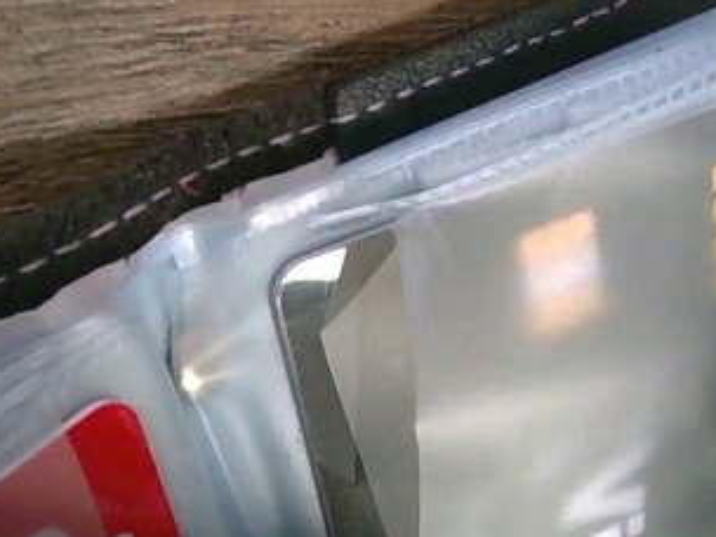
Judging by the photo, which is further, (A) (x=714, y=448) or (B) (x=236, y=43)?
(A) (x=714, y=448)

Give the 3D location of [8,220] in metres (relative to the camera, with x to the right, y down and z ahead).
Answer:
(-0.025, -0.003, 0.067)

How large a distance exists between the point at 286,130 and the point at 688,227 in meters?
0.043

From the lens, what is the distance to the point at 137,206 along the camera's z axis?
0.069 m

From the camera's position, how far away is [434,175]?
7.8cm

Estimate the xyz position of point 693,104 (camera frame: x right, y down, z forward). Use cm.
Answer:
(3.2, -1.6, 8.8)

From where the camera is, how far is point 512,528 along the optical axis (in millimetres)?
92

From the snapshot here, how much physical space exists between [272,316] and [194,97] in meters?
0.018

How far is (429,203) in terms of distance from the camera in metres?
0.077

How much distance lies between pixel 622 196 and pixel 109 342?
5.0 cm

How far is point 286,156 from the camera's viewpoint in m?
0.076

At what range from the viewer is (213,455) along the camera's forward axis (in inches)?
2.84

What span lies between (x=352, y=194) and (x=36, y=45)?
26 mm

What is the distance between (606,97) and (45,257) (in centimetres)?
5.1

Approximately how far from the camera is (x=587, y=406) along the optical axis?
0.092 meters

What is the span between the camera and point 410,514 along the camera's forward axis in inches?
3.34

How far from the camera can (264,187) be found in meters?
0.074

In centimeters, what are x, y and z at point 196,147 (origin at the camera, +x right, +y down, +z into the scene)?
(-1.3, -0.9, 7.3)

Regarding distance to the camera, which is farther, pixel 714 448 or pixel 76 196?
pixel 714 448

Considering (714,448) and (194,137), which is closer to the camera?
(194,137)
